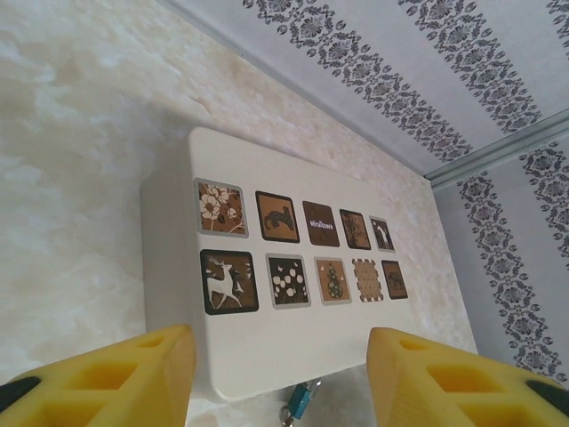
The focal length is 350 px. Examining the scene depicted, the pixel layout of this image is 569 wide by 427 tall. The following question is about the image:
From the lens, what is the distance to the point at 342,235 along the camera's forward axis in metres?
0.318

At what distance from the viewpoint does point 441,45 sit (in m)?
0.526

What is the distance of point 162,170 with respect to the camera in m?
0.264

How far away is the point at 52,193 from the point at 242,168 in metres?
0.134

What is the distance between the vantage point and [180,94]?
1.187ft

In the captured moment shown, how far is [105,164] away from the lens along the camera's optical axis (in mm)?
278

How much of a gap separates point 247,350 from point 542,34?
628 millimetres

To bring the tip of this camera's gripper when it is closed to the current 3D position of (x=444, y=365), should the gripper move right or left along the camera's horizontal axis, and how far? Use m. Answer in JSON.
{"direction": "right", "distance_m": 0.033}

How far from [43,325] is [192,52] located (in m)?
0.319

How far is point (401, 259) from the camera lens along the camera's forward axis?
22.35 inches

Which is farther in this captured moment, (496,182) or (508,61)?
(496,182)

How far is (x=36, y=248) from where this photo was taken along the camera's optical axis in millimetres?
224

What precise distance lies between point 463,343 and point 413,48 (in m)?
0.503

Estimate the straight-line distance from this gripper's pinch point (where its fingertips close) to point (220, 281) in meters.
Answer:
0.122

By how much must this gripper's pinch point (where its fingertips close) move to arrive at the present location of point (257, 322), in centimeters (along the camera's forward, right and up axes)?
(12.4, -1.4, -3.2)

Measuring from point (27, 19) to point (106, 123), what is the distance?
99 millimetres

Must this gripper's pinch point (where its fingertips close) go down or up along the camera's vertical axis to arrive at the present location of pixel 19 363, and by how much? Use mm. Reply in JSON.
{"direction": "down", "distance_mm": 50}

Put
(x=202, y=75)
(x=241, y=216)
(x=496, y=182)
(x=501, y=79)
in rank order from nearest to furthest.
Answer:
(x=241, y=216), (x=202, y=75), (x=501, y=79), (x=496, y=182)

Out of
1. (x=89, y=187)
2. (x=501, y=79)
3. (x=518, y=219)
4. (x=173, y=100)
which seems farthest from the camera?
(x=518, y=219)

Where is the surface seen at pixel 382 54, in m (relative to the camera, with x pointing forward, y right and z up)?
(0.533, 0.160, 0.248)

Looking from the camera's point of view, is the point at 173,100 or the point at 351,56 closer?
the point at 173,100

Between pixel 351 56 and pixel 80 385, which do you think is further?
pixel 351 56

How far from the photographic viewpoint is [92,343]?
0.743 feet

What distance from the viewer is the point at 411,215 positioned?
2.154 ft

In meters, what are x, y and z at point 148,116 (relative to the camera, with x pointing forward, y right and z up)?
(0.325, -0.121, 0.093)

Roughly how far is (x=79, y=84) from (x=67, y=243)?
0.454 ft

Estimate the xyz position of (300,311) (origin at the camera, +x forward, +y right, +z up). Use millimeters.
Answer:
(247, 15, -67)
